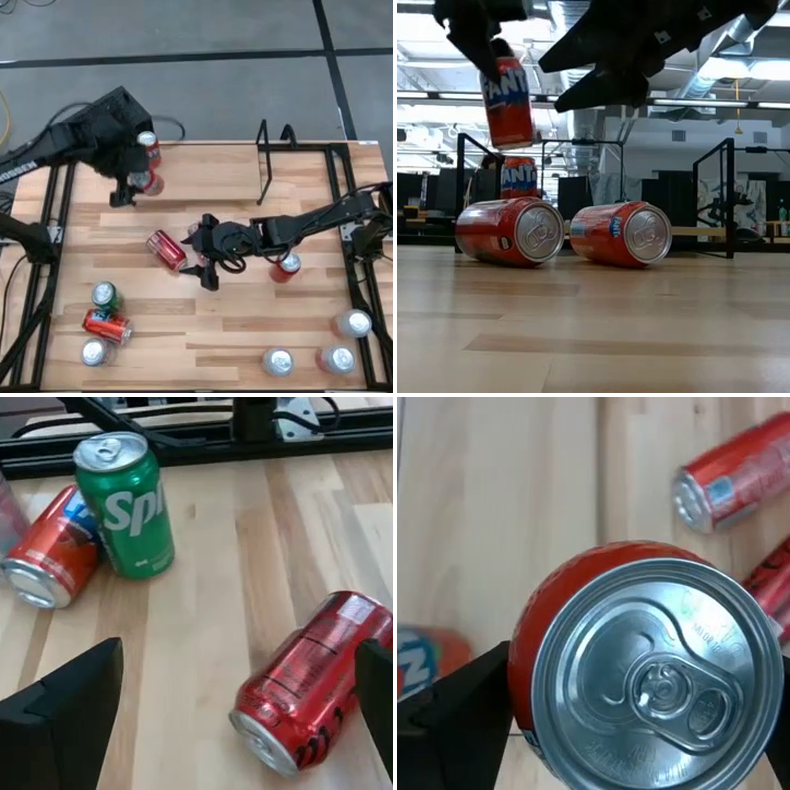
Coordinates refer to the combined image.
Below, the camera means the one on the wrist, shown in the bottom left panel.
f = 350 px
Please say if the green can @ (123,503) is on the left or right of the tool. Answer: Easy: left.
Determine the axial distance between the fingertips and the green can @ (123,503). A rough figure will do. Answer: 0.18 m forward.
